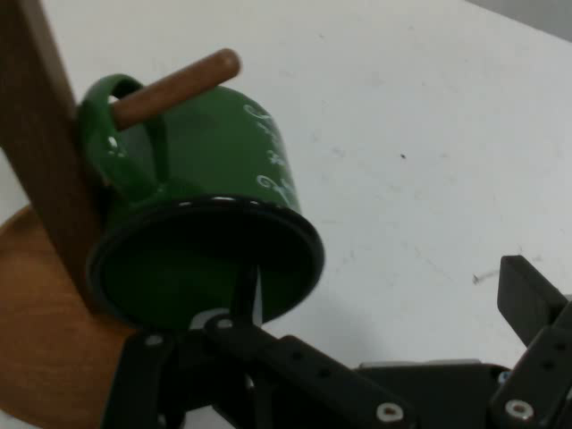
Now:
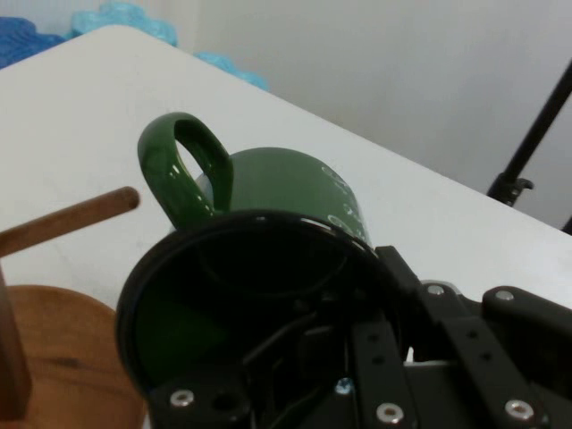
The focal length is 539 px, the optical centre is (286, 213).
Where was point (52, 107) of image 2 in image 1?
out of view
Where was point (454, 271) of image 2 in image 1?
[557, 137]
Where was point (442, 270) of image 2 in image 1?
[544, 137]
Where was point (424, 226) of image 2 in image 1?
[521, 89]
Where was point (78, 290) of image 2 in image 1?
hidden
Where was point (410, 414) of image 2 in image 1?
on the gripper
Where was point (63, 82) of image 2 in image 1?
out of view
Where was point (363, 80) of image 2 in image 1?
out of view
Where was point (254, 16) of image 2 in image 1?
out of view
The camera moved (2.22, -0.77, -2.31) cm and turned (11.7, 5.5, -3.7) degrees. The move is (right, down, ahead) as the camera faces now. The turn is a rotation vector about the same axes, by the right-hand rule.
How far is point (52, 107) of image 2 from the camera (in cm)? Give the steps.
Match in image 1: out of view, so can't triangulate
Depth ≈ 49.0 cm
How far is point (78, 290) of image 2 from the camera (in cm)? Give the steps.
Match in image 1: hidden, so can't triangulate
Depth ≈ 35.9 cm
